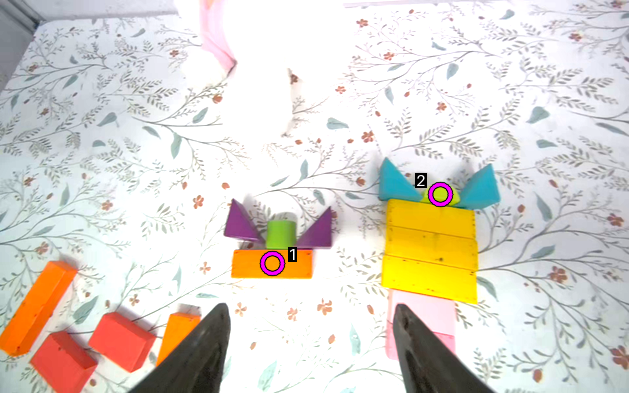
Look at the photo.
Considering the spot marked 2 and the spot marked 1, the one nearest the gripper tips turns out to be the spot marked 1.
